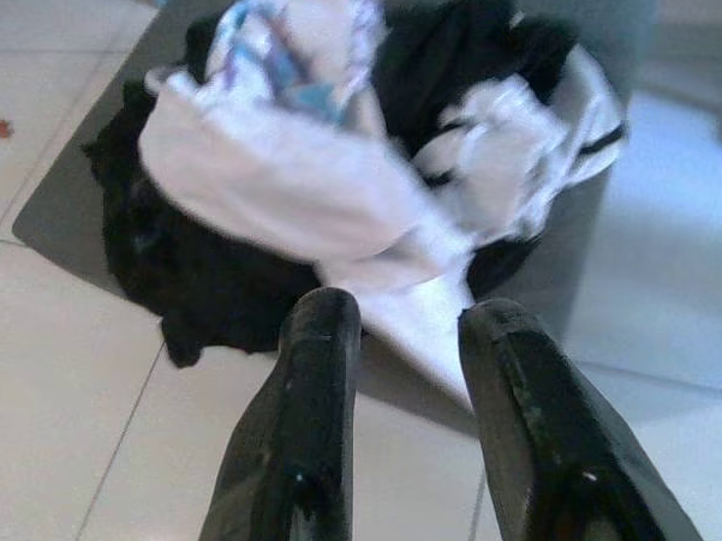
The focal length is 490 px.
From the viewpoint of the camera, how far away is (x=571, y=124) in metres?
0.36

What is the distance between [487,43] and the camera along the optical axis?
0.35m

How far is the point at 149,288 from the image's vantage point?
0.40 m

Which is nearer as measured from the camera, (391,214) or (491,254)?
(391,214)

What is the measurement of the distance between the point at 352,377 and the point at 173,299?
1.104 ft

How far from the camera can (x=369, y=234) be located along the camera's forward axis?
0.27 metres

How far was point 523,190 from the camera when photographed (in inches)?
12.61

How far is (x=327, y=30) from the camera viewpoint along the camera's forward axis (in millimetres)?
310

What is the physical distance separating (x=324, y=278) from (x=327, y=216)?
0.140 feet

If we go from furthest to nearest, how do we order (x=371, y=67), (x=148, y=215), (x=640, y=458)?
(x=148, y=215), (x=371, y=67), (x=640, y=458)

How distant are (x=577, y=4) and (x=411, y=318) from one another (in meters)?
0.38

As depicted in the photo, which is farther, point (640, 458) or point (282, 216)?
point (282, 216)

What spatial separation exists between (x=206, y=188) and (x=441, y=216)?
0.464ft

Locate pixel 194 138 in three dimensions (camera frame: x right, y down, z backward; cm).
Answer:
(-9.3, -7.3, -26.7)

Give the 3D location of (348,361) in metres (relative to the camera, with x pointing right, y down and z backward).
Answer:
(-0.002, 0.015, -0.078)

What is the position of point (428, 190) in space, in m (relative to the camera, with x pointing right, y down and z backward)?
(0.044, -0.053, -0.318)

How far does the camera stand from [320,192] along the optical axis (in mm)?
260

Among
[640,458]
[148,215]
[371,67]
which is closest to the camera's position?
[640,458]

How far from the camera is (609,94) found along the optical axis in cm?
38.5

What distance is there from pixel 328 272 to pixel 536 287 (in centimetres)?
17.5

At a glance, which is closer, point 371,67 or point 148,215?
point 371,67

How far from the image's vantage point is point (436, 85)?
1.098 ft
